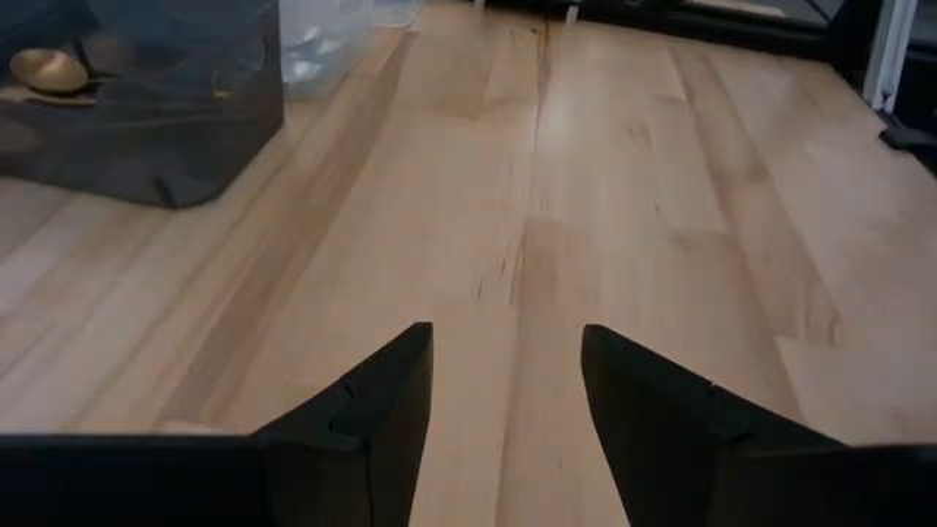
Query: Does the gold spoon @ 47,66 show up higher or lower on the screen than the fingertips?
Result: higher
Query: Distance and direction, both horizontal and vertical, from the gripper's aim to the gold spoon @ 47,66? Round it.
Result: left: 12 in, then up: 3 in
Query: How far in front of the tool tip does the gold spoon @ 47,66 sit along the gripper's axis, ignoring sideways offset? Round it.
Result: 10 in
